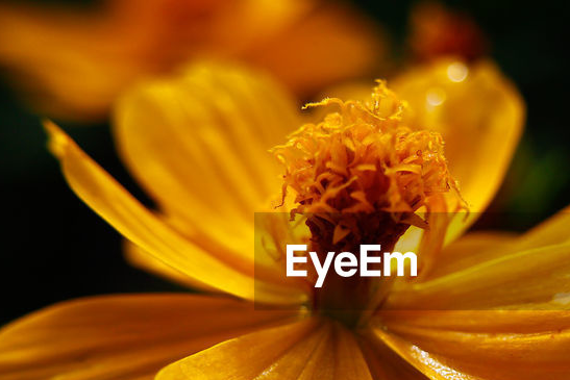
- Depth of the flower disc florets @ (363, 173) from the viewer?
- ~8.7 cm
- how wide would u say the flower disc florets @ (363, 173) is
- ~1.2 cm
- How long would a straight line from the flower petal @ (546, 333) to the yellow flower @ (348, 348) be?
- ~1.5 cm
